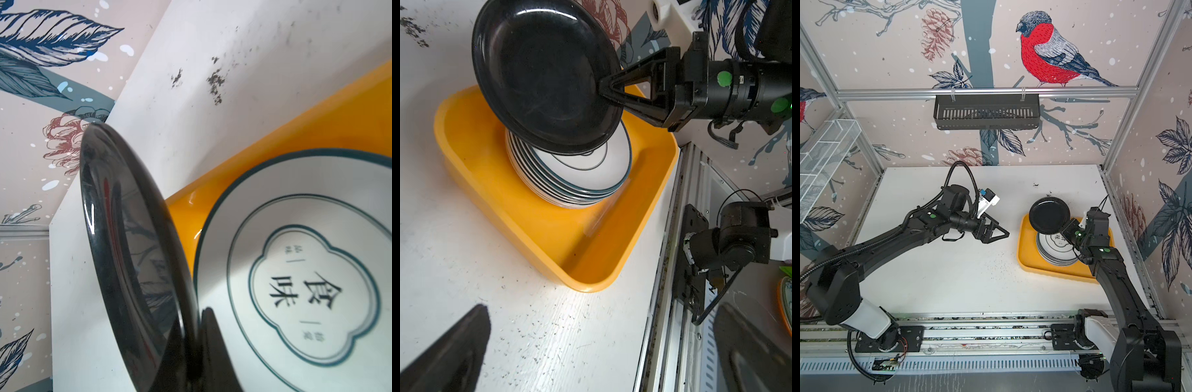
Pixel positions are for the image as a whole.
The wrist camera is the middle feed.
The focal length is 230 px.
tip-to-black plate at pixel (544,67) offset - 5.3 cm to the left, 7.7 cm up, 19.0 cm forward
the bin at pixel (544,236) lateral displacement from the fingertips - 7.2 cm to the left
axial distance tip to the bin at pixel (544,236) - 18.1 cm
